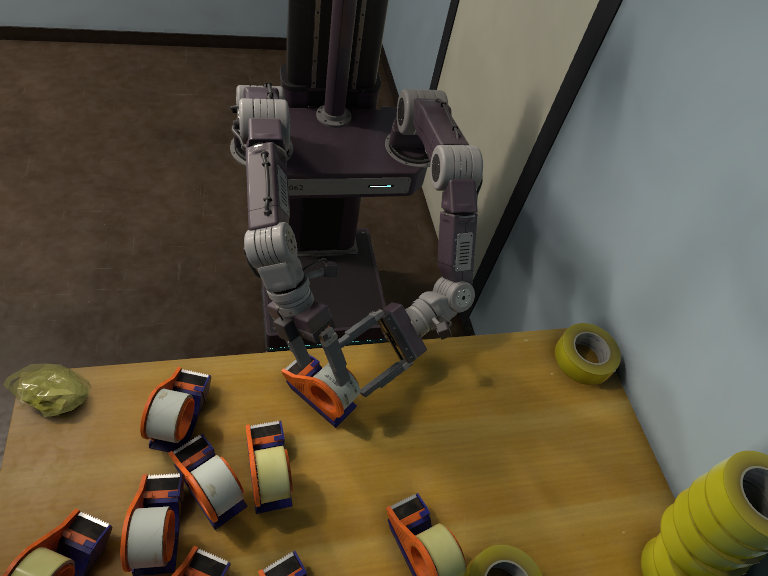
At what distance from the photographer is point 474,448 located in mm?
1103

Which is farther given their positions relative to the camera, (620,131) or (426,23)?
(426,23)

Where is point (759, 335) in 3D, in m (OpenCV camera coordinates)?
(0.596, 0.075, 0.900)

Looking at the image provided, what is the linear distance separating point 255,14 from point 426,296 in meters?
2.386

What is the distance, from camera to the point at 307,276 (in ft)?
3.073

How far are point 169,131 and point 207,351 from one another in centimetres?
117.6

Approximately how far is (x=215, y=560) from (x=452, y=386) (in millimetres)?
546

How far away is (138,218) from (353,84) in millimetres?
1224

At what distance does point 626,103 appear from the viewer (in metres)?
1.179

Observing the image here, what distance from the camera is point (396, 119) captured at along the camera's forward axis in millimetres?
1391

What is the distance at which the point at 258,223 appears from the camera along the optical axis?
87.0 centimetres

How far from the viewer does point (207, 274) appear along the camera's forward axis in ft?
6.983

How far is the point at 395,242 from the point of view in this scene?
2367mm

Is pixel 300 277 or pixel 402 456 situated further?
pixel 402 456

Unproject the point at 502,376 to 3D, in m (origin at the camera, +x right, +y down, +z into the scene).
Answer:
(0.253, 0.189, 1.210)

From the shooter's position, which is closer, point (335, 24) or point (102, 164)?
point (335, 24)

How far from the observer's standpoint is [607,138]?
1247 millimetres

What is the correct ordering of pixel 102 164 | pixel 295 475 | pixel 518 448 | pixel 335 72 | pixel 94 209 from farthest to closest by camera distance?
pixel 102 164
pixel 94 209
pixel 335 72
pixel 518 448
pixel 295 475

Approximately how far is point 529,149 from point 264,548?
47.54 inches

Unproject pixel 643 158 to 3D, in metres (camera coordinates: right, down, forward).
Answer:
(0.521, -0.260, 1.138)

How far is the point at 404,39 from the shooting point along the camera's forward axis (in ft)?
8.935

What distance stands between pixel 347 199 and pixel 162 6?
1.802 meters

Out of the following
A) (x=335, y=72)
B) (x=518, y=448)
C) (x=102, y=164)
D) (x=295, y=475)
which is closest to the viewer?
(x=295, y=475)
